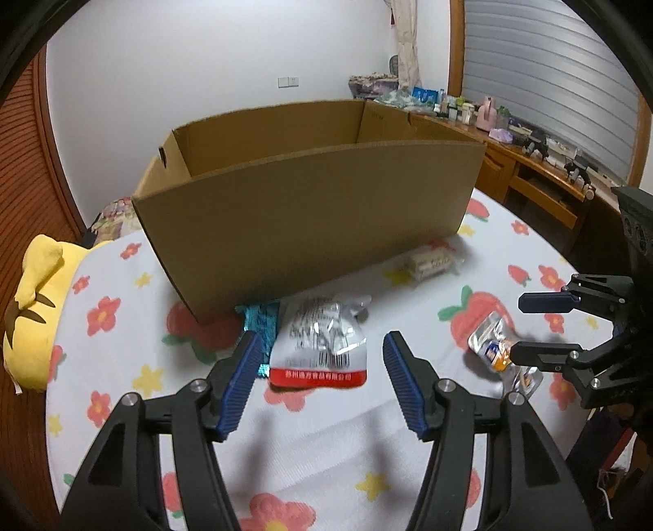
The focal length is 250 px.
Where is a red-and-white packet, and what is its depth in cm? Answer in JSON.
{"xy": [320, 349], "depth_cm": 16.4}
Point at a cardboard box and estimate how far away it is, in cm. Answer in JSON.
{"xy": [255, 205], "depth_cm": 13.9}
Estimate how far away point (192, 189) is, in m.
0.114
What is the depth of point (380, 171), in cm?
16.2
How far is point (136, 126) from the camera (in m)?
1.216
